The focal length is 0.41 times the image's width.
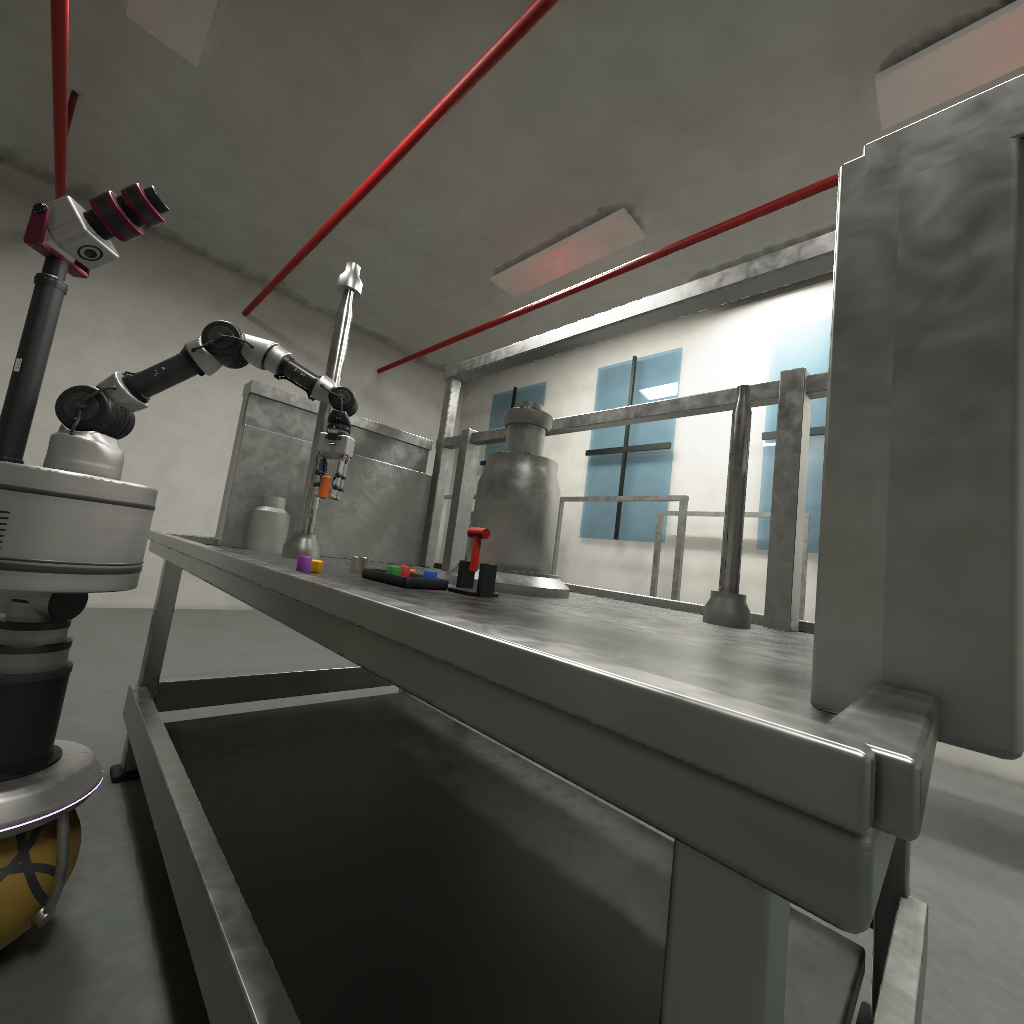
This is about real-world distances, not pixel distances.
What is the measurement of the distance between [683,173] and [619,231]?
25.40 inches

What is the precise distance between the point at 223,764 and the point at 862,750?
1884 millimetres

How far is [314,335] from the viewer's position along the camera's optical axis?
6036mm

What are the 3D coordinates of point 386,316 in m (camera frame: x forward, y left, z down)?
(5.975, 1.669, -2.600)

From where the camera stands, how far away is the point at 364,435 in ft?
8.000

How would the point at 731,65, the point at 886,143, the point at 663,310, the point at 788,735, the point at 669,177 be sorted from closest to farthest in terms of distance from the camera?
the point at 788,735, the point at 886,143, the point at 663,310, the point at 731,65, the point at 669,177

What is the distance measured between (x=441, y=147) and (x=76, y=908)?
4397 millimetres

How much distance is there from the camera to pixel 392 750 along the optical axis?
1.779 metres

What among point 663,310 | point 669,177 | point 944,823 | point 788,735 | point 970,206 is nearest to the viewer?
point 788,735

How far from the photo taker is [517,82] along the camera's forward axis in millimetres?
2851

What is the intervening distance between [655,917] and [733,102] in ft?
13.327

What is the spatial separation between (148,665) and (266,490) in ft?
2.671

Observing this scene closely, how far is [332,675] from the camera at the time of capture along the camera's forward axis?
229.6 cm

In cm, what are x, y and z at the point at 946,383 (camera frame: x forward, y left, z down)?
(38.0, -36.8, -10.9)

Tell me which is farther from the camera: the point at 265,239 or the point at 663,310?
the point at 265,239

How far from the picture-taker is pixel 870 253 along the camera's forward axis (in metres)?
0.435

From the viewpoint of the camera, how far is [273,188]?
157.42 inches

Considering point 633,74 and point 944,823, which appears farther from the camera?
point 633,74

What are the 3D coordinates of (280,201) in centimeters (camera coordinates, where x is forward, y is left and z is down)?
(414.5, 213.6, -286.5)

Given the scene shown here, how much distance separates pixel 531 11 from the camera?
2085 millimetres

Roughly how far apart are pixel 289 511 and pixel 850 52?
3876mm

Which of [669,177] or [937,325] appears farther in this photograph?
[669,177]

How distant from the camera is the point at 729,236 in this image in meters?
3.868
